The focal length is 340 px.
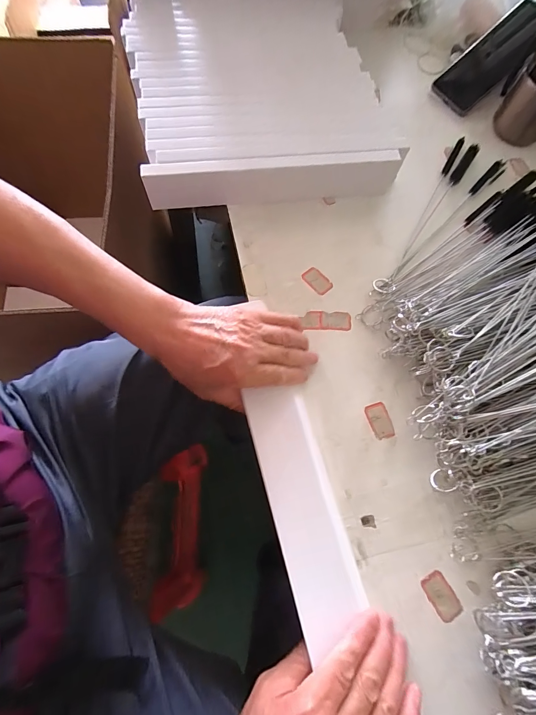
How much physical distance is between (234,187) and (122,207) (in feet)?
2.53

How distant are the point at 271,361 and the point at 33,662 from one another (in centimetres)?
29.3

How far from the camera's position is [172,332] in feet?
1.02

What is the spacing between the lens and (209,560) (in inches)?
33.80

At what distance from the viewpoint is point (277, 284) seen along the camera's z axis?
40.4 cm

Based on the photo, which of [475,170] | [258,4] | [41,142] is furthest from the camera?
[41,142]

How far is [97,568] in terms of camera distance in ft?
1.17

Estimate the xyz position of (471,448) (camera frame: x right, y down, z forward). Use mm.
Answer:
(184, 82, 307)

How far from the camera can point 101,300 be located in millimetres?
307

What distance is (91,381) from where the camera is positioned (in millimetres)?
394

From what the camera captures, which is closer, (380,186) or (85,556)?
(85,556)

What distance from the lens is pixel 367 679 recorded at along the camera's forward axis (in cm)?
24.7

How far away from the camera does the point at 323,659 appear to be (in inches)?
9.95

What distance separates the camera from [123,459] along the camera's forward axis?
0.41 meters

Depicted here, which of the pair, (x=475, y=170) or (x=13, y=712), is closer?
(x=13, y=712)

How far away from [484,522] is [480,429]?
3.37 inches

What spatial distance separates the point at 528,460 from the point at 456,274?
209 millimetres

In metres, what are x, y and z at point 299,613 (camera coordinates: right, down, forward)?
(0.026, 0.208, 0.275)

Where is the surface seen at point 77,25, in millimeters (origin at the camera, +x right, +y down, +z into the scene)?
(-666, -1158, 1183)

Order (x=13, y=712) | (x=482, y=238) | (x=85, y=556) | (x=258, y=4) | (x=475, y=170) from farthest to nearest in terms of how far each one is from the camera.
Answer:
(x=258, y=4), (x=475, y=170), (x=482, y=238), (x=85, y=556), (x=13, y=712)

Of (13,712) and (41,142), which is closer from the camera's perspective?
(13,712)

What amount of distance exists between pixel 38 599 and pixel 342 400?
31.4cm

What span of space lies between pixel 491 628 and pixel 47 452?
0.44 metres
